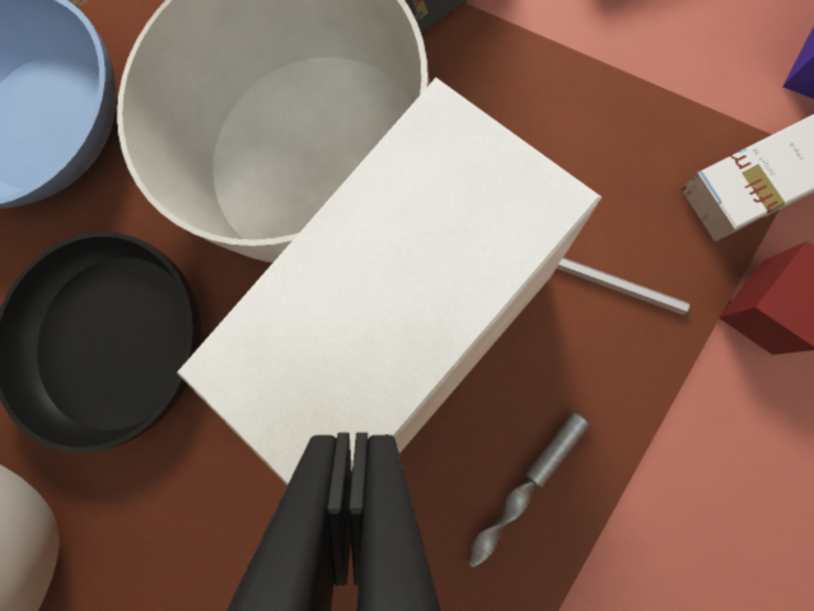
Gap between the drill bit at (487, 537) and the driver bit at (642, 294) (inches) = 2
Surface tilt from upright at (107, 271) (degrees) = 90
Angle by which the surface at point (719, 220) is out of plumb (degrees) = 0
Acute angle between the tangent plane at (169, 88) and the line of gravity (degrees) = 4
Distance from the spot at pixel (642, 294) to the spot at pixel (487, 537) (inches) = 4
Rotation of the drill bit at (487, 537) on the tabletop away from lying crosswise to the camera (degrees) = 51
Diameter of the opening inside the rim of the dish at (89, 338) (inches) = 4
